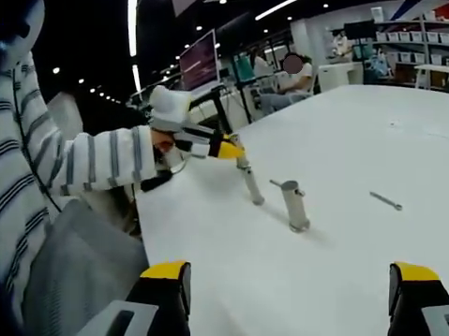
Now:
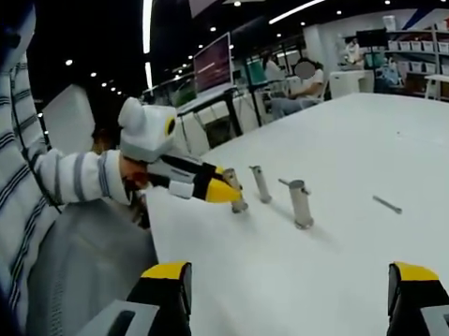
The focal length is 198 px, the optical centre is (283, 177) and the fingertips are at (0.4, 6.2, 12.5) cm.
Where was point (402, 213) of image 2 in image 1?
[402, 210]
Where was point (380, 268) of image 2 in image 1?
[379, 266]
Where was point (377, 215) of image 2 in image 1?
[375, 213]
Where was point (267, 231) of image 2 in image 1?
[262, 233]
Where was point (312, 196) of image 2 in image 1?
[306, 196]
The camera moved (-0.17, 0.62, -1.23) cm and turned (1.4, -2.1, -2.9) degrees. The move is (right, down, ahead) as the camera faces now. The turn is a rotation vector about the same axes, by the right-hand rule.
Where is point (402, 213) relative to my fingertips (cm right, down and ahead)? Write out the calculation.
Same point in image 1: (402, 210)
Lens distortion: too large to triangulate
Depth by eye ~ 23.2 cm
Right of the camera ~ 16.2 cm
Down from the camera ~ 5.0 cm
From the fingertips = (right, down, depth) - fingertips = (16.2, 5.0, 23.2) - (0.4, 6.2, 12.5) = (15.8, -1.2, 10.7) cm
If I closed now, would that point be between the fingertips? no
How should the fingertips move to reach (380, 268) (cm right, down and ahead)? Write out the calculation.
Same point in image 1: (379, 266)
Lens distortion: too large to triangulate
Depth by eye ~ 17.7 cm
Right of the camera ~ 10.2 cm
Down from the camera ~ 9.7 cm
From the fingertips = (right, down, depth) - fingertips = (10.2, 9.7, 17.7) - (0.4, 6.2, 12.5) = (9.8, 3.5, 5.2) cm
If I closed now, would that point be between the fingertips? no
